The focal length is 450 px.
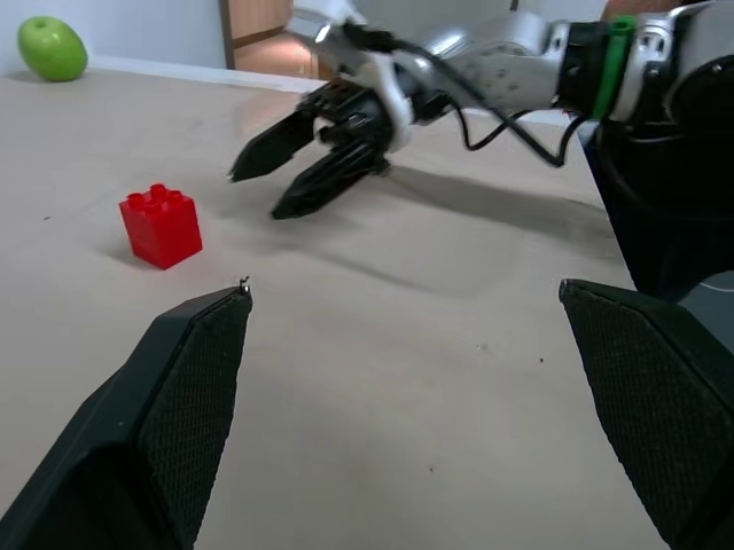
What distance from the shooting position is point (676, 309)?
75mm

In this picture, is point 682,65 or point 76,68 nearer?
point 682,65

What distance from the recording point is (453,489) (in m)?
0.172

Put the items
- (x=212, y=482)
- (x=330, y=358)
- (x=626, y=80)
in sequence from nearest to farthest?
(x=212, y=482) < (x=330, y=358) < (x=626, y=80)

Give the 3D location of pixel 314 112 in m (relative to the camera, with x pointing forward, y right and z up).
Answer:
(0.311, -0.037, 0.111)

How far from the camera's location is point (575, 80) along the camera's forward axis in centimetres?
29.7

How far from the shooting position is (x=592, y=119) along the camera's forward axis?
0.313m

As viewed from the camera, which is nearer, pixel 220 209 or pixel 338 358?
pixel 338 358

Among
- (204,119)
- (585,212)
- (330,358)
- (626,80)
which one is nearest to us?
(330,358)

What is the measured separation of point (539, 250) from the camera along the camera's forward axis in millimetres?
318

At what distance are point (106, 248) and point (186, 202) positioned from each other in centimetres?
7.6

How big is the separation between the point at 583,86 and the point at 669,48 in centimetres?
5.0

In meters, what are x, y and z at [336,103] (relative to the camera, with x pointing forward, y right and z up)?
(0.295, -0.021, 0.111)

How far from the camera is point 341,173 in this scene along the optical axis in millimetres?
294

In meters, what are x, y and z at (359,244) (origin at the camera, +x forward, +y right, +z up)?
(0.312, -0.006, 0.020)

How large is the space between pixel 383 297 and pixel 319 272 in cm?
4.6

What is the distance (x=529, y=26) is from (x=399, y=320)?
0.693 ft

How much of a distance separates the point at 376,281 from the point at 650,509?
0.214 metres

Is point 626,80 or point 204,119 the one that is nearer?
point 626,80

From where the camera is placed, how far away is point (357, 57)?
11.11 inches

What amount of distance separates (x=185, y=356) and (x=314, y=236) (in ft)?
0.832

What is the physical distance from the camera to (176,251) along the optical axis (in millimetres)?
283

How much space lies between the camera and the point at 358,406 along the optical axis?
0.668ft
